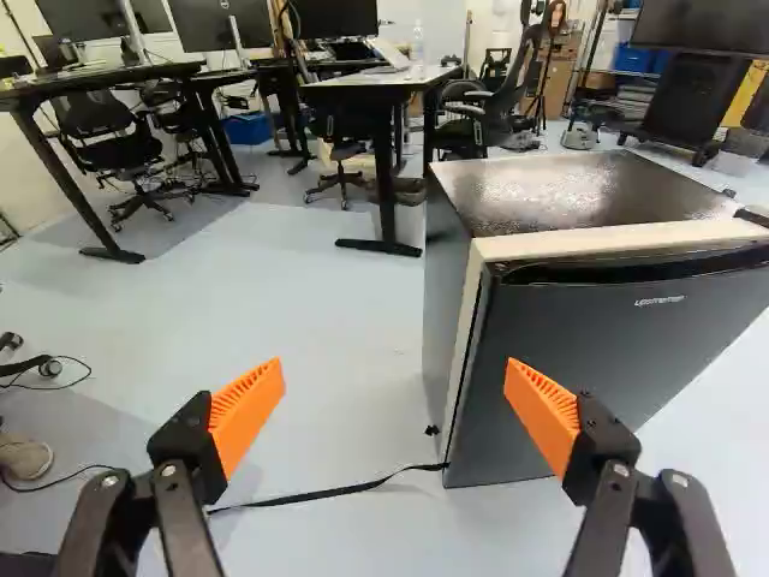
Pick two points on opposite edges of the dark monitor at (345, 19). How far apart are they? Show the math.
True size: about 56.0 cm
Edges: (291, 19), (377, 19)
Size in pixels = 377 - 291 = 86 px
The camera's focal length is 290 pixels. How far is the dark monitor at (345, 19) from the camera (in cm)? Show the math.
Distance = focal length * true size / size in pixels = 290 * 56.0 / 86 = 188.8 cm
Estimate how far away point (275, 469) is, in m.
0.904
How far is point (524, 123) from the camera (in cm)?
345.6
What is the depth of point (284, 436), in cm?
97.9
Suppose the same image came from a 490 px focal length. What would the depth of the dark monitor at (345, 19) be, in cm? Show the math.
Distance = focal length * true size / size in pixels = 490 * 56.0 / 86 = 319.1 cm
